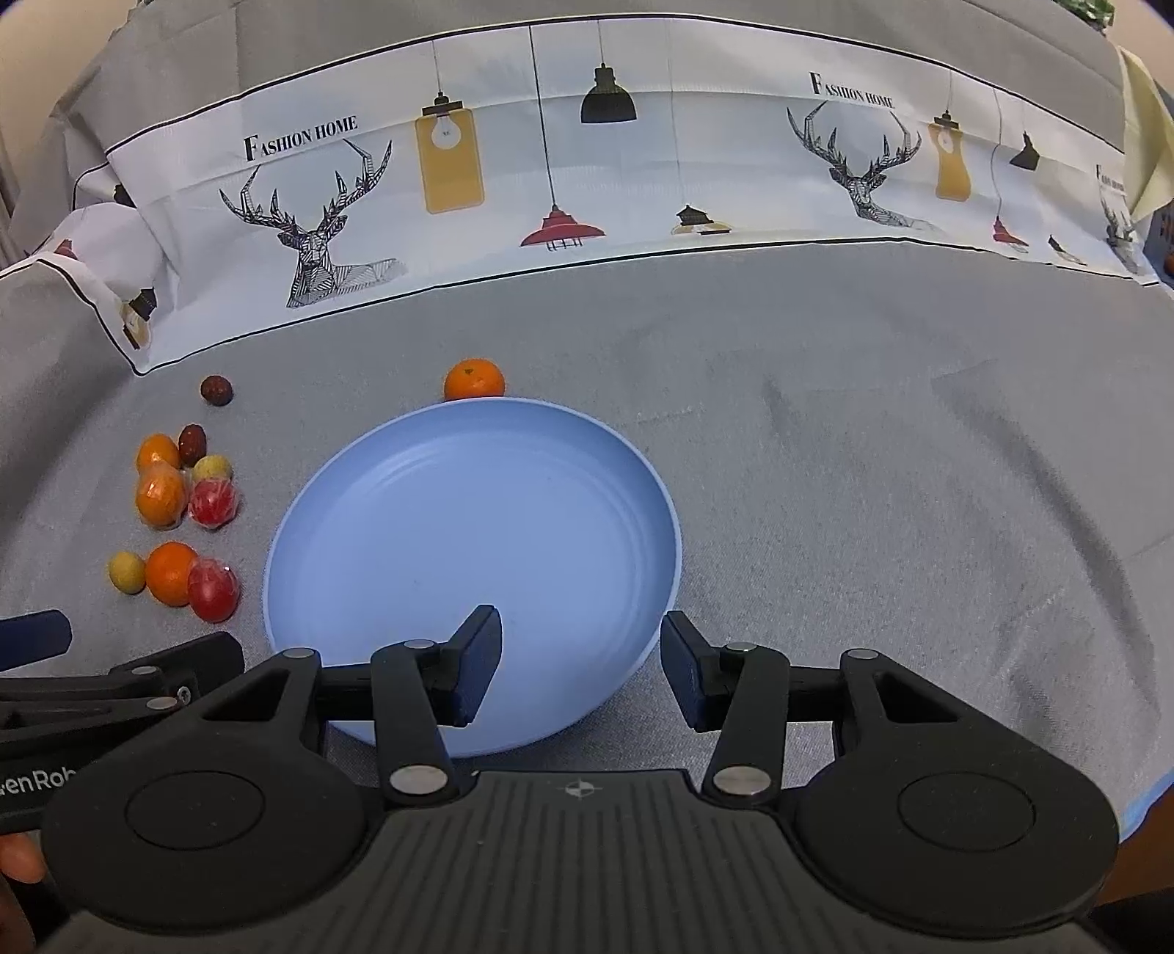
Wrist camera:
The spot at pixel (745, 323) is 0.0 centimeters above the table.
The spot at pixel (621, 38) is 18.8 centimeters above the table.
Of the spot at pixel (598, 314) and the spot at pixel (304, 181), the spot at pixel (304, 181) is higher.
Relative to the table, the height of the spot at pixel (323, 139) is 13.2 centimeters.
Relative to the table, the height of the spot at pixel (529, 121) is 10.4 centimeters.
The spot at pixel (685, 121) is 9.4 centimeters above the table.
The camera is 22.6 centimeters above the table.
